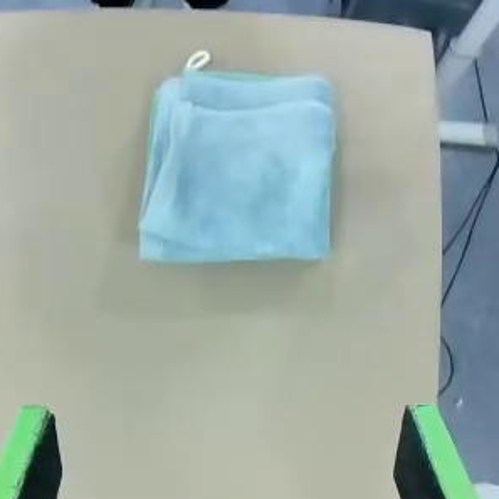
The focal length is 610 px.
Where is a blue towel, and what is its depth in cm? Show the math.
Pixel: (242, 145)
Edge pixels: (149, 164), (330, 172)
Apparent size = √((330 - 149)² + (172 - 164)²) = 181 px
Physical size ≈ 17.5 cm
Distance = focal length · physical size / apparent size = 610 · 17.5 / 181 = 59.0 cm
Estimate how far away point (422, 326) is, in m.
0.571
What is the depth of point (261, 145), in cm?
57.3
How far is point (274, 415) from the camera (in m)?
0.562
